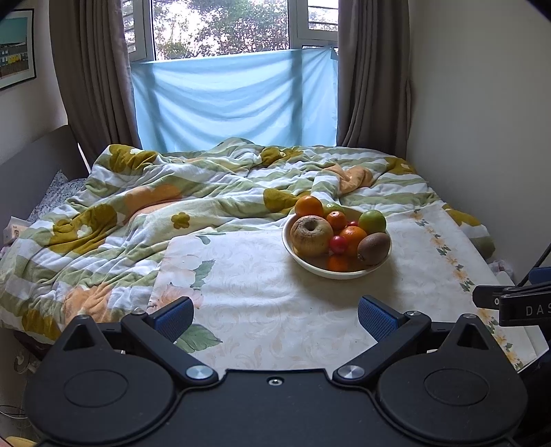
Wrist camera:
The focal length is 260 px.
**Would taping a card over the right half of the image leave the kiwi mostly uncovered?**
No.

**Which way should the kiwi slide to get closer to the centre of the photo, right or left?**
Left.

